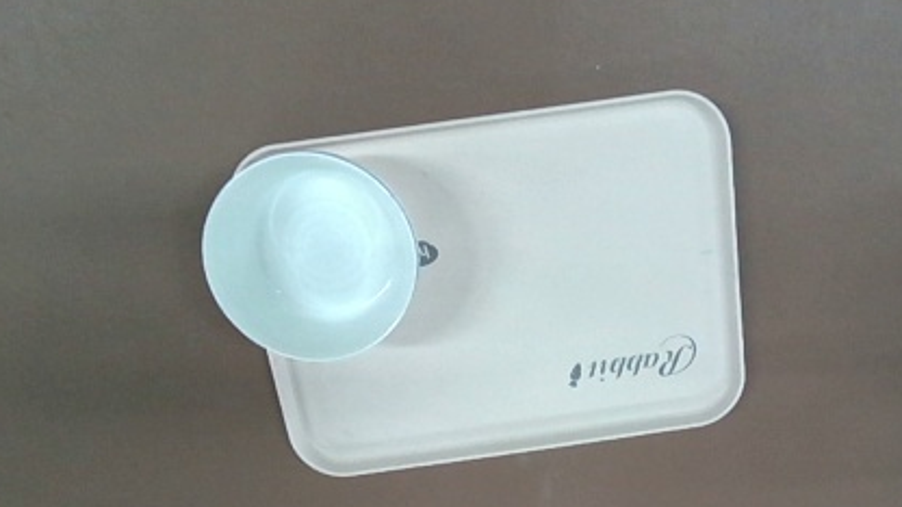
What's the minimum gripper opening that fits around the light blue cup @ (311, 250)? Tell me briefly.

0.120 m wide.

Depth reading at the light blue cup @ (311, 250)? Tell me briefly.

0.510 m, roughly.

